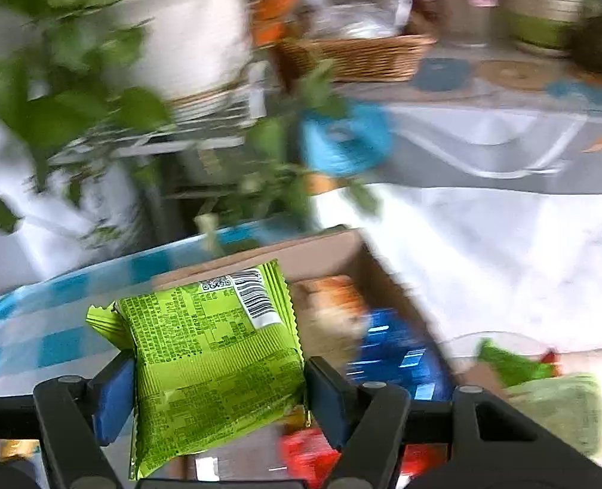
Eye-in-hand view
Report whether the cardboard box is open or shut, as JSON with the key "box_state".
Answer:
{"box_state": "open"}
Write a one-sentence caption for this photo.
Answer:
A black gripper holds a shiny bright green packet above a cardboard box, with leafy vines and a wicker basket in the blurry background.
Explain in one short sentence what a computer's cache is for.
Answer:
A cache keeps frequently used data close at hand so that it can be fetched more quickly.
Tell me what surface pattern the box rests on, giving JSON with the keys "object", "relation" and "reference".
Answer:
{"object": "box", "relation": "on", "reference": "blue and white checked cloth"}
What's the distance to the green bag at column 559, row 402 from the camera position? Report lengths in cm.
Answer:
approx. 44.5 centimeters
